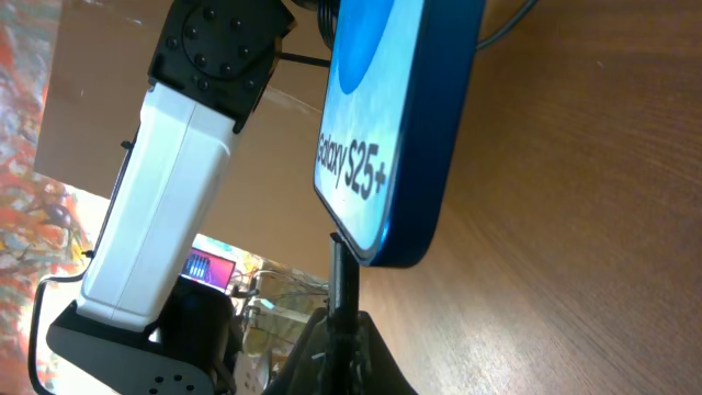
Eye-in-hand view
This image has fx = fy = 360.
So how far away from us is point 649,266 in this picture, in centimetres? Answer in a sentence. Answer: Point 649,266 has a depth from the camera of 29.1 centimetres.
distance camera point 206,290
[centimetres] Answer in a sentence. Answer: In this image, the depth of point 206,290 is roughly 33.5 centimetres.
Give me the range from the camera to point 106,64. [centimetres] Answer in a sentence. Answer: Relative to the camera, point 106,64 sits at a depth of 69.3 centimetres.
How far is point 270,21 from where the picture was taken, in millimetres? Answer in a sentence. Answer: Along the camera's viewing axis, point 270,21 is 199 millimetres out.
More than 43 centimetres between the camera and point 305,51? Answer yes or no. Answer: yes
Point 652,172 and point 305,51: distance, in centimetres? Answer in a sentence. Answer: As the crow flies, point 652,172 to point 305,51 is 59.3 centimetres.
